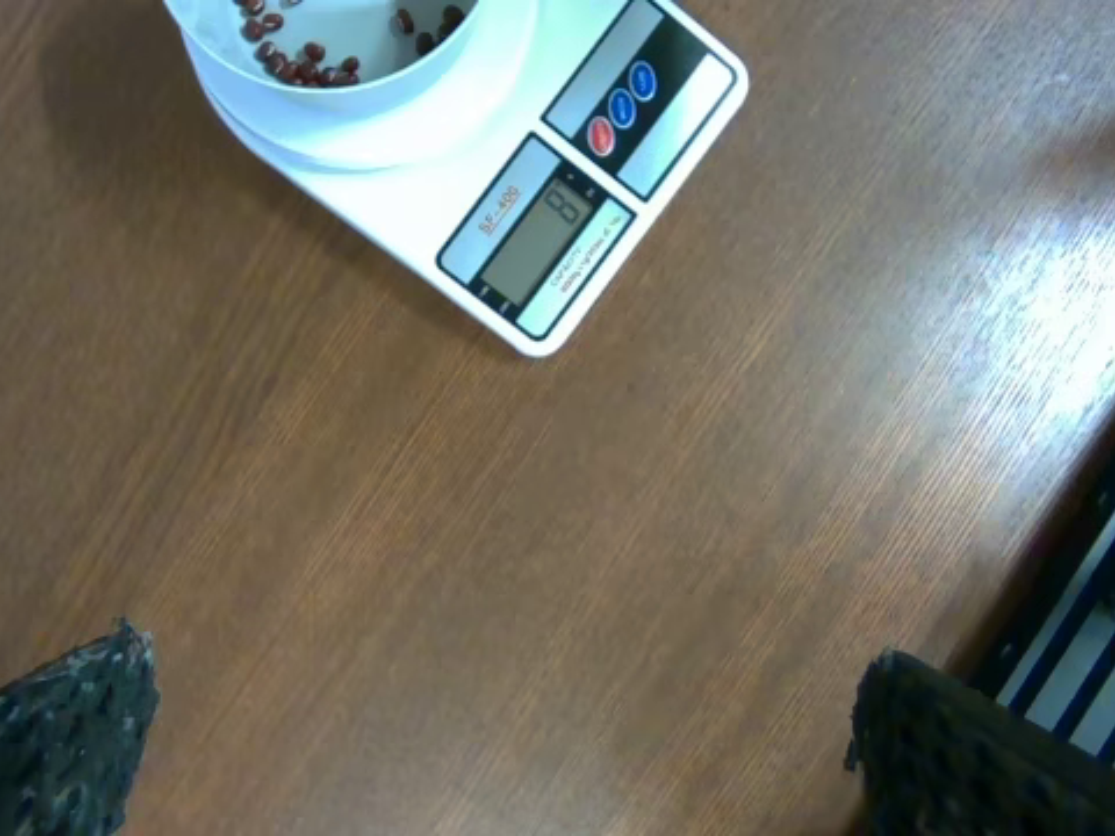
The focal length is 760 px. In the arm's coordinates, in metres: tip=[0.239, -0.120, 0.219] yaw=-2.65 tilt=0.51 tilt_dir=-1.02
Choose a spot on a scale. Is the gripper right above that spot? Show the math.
Scale: pixel (507, 177)
Spot straight below the gripper: (532, 523)
Error right in the image ≈ -0.010 m
Error up in the image ≈ 0.142 m
Image right, in the arm's axes = (cos(yaw), sin(yaw)) = (cos(-2.65), sin(-2.65)) = (-0.882, -0.472)
Image up, in the arm's axes = (-sin(yaw), cos(yaw)) = (0.472, -0.882)
Move = error right · image right + error up · image up = -0.010 · (-0.882, -0.472) + 0.142 · (0.472, -0.882) = (0.076, -0.121) m
New position = tip + move = (0.239, -0.120) + (0.076, -0.121) = (0.315, -0.241) m
Length of the move = √(0.076² + (-0.121)²) = 0.143 m
Lined up (within 0.02 m)? 0.143 ≥ 0.02, so no
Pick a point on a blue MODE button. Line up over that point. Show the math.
Blue MODE button: pixel (642, 73)
Spot straight below the gripper: (532, 523)
Error right in the image ≈ 0.045 m
Error up in the image ≈ 0.187 m
Image right, in the arm's axes = (cos(yaw), sin(yaw)) = (cos(-2.65), sin(-2.65)) = (-0.882, -0.472)
Image up, in the arm's axes = (-sin(yaw), cos(yaw)) = (0.472, -0.882)
Move = error right · image right + error up · image up = 0.045 · (-0.882, -0.472) + 0.187 · (0.472, -0.882) = (0.049, -0.186) m
New position = tip + move = (0.239, -0.120) + (0.049, -0.186) = (0.288, -0.306) m
Length of the move = √(0.049² + (-0.186)²) = 0.192 m
Lined up before moving (within 0.02 m)? 0.192 ≥ 0.02, so no
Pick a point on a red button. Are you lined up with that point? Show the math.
Red button: pixel (600, 128)
Spot straight below the gripper: (532, 523)
Error right in the image ≈ 0.027 m
Error up in the image ≈ 0.163 m
Image right, in the arm's axes = (cos(yaw), sin(yaw)) = (cos(-2.65), sin(-2.65)) = (-0.882, -0.472)
Image up, in the arm's axes = (-sin(yaw), cos(yaw)) = (0.472, -0.882)
Move = error right · image right + error up · image up = 0.027 · (-0.882, -0.472) + 0.163 · (0.472, -0.882) = (0.053, -0.157) m
New position = tip + move = (0.239, -0.120) + (0.053, -0.157) = (0.292, -0.277) m
Length of the move = √(0.053² + (-0.157)²) = 0.166 m
Lined up (within 0.02 m)? 0.166 ≥ 0.02, so no
